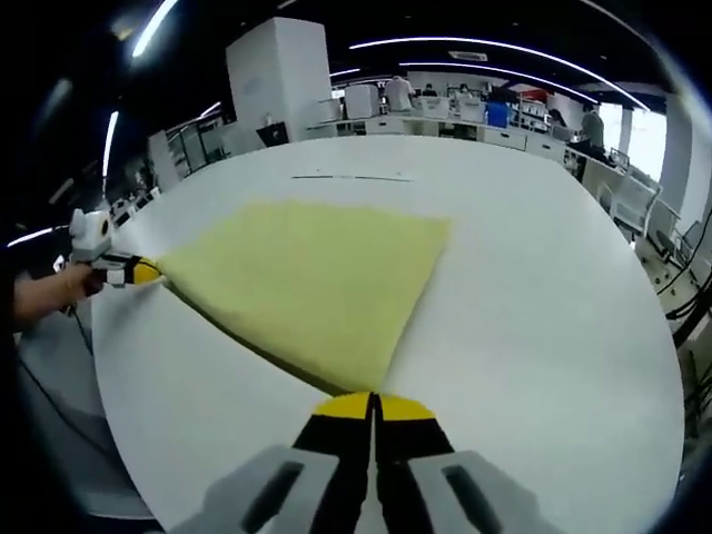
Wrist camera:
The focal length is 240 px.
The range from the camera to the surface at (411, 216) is 28.9 cm.
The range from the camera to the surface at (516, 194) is 34.0 cm.
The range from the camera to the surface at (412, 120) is 200.1 cm.
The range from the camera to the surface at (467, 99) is 152.4 cm.
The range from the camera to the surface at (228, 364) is 15.6 cm.
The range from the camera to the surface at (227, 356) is 16.2 cm.
